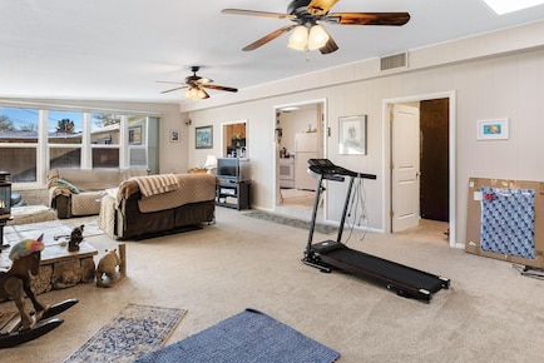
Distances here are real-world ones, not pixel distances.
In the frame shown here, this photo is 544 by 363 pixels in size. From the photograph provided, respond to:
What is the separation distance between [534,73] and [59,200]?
6.87m

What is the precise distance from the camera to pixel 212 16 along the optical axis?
293 cm

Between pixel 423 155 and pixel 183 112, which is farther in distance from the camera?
pixel 183 112

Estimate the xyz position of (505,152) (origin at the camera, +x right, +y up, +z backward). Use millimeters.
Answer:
(2581, 351, -4101)

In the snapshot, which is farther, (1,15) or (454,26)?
(454,26)

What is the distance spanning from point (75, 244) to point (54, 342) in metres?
1.17

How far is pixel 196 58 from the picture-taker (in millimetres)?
4246

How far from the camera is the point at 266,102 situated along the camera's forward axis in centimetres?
653

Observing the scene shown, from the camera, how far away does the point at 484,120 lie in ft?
13.7

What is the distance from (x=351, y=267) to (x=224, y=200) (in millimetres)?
4367

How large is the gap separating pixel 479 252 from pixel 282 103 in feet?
12.4

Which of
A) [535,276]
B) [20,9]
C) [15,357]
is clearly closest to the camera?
[15,357]

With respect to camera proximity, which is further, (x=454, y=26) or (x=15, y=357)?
(x=454, y=26)

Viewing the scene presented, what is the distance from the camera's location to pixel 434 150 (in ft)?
20.3

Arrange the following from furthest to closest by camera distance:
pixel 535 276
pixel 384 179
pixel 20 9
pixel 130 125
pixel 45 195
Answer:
pixel 130 125
pixel 45 195
pixel 384 179
pixel 535 276
pixel 20 9

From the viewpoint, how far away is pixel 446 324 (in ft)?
8.37

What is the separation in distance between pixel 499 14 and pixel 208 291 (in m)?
3.71

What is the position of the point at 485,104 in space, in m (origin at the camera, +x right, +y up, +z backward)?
(2.43, 0.92, -4.17)

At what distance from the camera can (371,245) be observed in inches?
176

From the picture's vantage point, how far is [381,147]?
16.5ft

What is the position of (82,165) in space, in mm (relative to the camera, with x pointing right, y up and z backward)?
(-4392, 362, -6934)

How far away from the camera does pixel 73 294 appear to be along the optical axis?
2.64 metres

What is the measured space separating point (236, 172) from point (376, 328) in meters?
4.85
